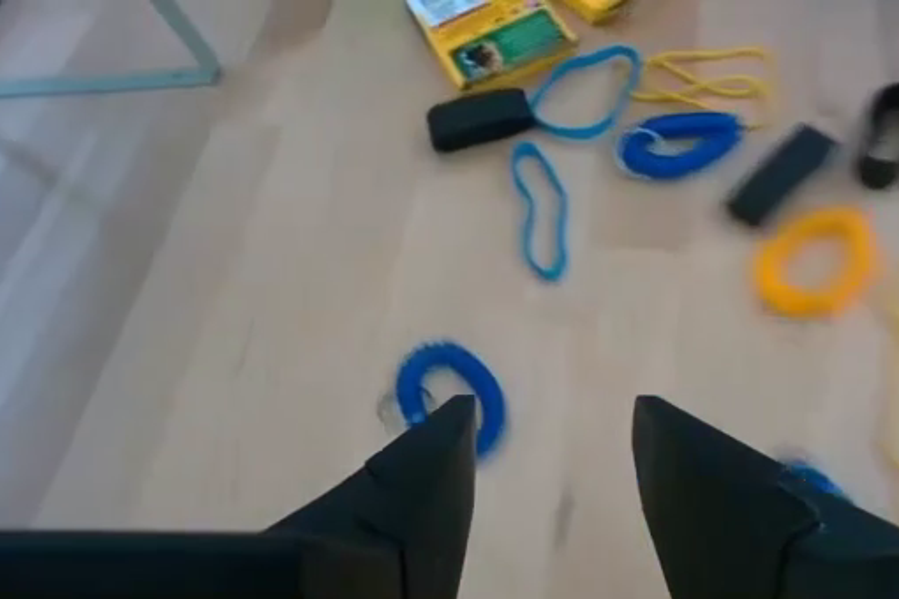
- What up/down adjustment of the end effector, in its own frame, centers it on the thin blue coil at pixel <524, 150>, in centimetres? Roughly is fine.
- 4 centimetres up.
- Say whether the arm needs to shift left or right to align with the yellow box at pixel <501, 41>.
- Left.
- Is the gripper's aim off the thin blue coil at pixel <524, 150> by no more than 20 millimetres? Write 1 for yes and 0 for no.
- 0
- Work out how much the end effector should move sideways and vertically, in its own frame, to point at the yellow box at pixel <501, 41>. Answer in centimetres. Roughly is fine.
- 1 centimetre left, 10 centimetres up.
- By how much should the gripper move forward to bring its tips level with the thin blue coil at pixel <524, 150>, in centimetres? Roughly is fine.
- Approx. 22 centimetres.
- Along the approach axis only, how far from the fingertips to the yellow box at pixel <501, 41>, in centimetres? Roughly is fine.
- Approx. 26 centimetres.
